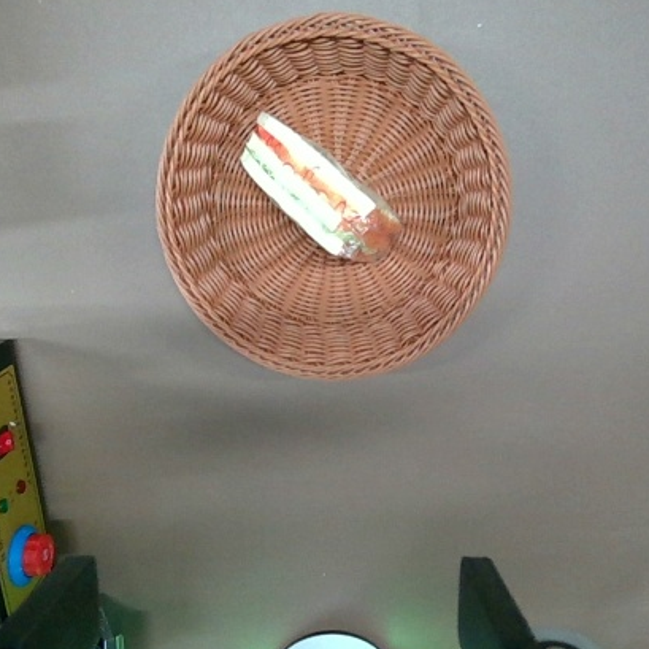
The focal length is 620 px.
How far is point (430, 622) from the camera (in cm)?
71.0
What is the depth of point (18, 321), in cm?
59.5
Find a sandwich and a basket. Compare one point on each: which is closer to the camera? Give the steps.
Sandwich: pixel (319, 188), depth ≈ 45.7 cm
Basket: pixel (451, 307), depth ≈ 54.2 cm
Comparison: 45.7 < 54.2
Closer to the camera: sandwich
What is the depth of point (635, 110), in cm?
53.7
